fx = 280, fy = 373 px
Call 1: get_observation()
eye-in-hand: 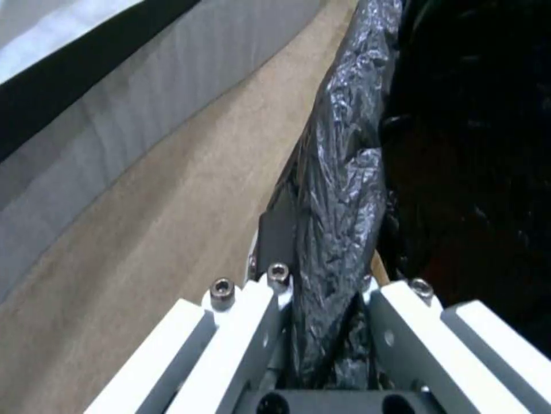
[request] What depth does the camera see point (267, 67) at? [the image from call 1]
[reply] 74.1 cm.
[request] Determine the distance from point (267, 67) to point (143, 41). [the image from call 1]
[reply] approx 40.3 cm
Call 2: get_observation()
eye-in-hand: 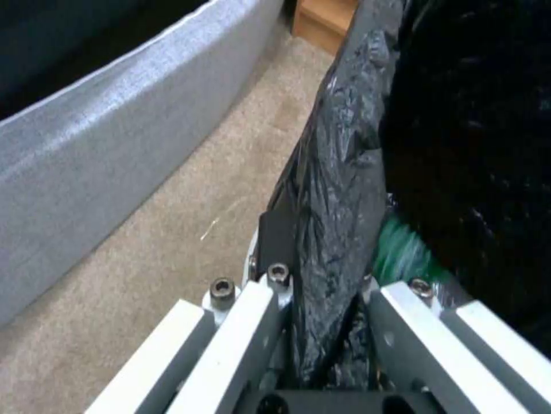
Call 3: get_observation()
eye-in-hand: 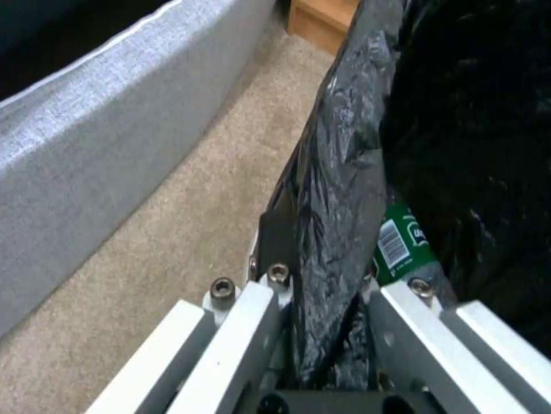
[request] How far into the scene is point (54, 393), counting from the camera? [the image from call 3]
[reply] Close to 31.0 cm.
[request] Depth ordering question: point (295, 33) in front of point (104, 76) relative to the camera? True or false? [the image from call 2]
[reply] false
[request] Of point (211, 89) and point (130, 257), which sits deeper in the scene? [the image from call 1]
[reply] Point (211, 89) is the farther one.
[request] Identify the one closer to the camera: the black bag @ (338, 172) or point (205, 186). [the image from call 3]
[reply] The black bag @ (338, 172) is in front.
